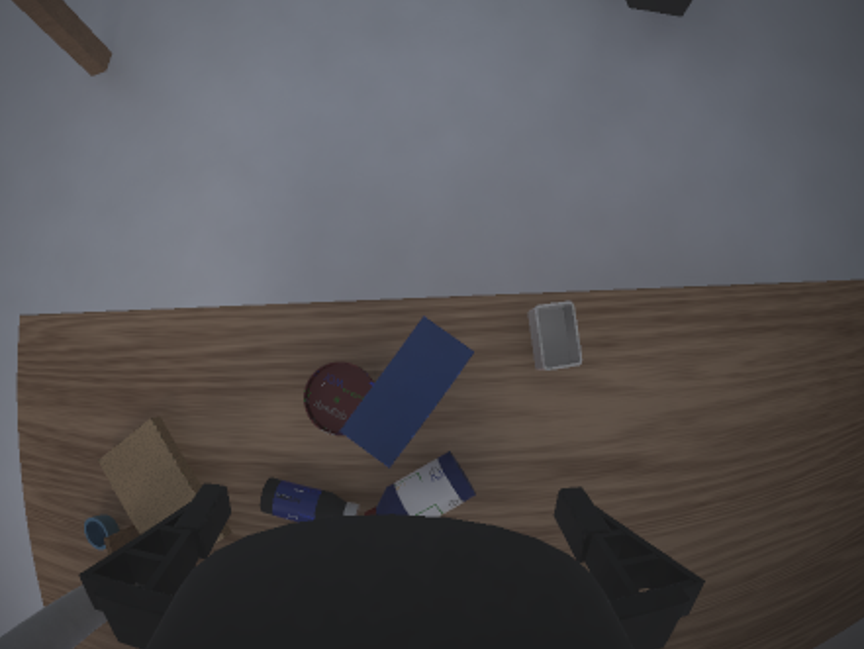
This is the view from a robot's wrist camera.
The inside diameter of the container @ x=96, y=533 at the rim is 3.8 centimeters.
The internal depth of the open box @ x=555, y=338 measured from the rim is 3.3 centimeters.
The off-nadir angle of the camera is 6 degrees.
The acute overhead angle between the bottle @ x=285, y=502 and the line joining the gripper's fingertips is 10 degrees.
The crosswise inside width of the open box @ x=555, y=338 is 4.0 centimeters.
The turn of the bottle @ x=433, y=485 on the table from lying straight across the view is 32 degrees.
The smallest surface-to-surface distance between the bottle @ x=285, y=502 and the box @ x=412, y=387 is 10.7 centimeters.
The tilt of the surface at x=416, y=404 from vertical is 90 degrees.
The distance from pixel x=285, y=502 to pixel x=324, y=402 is 12.3 centimeters.
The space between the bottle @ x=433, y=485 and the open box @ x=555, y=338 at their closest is 13.3 centimeters.
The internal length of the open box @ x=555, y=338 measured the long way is 6.5 centimeters.
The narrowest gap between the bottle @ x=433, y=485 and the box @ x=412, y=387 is 4.7 centimeters.
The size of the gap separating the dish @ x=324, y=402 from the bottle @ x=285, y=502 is 6.5 centimeters.
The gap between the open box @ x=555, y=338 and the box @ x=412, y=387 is 9.4 centimeters.
